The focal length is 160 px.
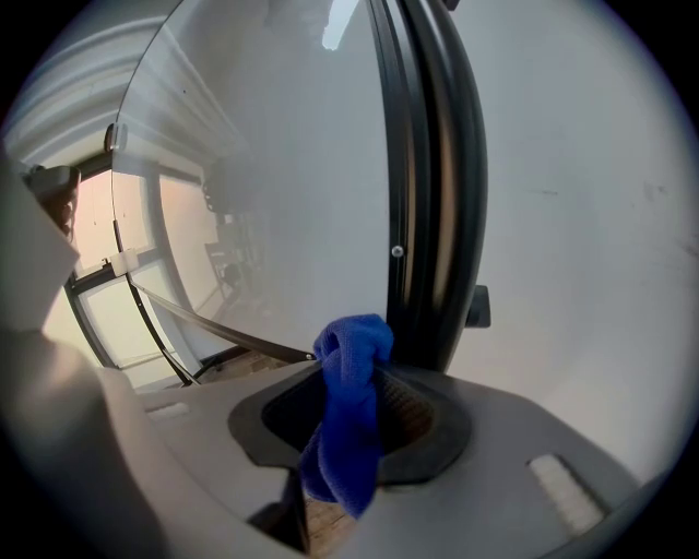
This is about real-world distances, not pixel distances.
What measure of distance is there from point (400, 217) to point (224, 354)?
4.810ft

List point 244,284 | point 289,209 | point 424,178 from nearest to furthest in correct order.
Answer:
1. point 424,178
2. point 289,209
3. point 244,284

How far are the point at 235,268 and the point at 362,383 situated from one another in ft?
0.416

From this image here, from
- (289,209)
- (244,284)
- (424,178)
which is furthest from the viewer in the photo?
(244,284)

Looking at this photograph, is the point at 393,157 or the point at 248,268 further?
the point at 248,268

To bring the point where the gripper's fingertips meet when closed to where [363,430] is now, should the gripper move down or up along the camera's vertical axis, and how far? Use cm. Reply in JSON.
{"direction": "down", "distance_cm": 4.5}

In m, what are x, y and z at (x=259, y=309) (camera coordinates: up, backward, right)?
(-0.027, -0.128, -0.077)

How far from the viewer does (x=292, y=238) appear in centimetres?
9.3

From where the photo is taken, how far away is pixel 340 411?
85 mm

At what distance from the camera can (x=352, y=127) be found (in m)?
0.062

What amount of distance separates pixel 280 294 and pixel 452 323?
0.358ft

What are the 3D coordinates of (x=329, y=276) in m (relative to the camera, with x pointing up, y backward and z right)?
(0.001, -0.096, -0.012)

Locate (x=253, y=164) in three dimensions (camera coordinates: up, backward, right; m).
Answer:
(0.070, -0.081, -0.059)

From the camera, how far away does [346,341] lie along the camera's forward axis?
0.298 ft

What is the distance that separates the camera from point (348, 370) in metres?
0.086

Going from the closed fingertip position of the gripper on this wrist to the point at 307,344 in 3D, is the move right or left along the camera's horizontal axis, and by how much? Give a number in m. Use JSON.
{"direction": "left", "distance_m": 0.029}

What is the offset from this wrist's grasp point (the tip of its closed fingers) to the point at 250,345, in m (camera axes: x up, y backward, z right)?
(-0.017, -0.043, -0.097)

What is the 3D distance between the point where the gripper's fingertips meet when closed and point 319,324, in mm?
26

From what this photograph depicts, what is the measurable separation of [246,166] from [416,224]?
0.353 ft

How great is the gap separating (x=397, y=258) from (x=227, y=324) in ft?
0.626

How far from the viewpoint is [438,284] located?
0.223ft

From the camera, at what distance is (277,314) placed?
0.404 feet

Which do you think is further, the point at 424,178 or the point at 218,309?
the point at 218,309

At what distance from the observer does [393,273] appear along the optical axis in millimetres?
79

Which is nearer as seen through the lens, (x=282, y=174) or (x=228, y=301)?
(x=282, y=174)

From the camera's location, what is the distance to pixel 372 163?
6.7cm

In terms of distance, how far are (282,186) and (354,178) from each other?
42mm
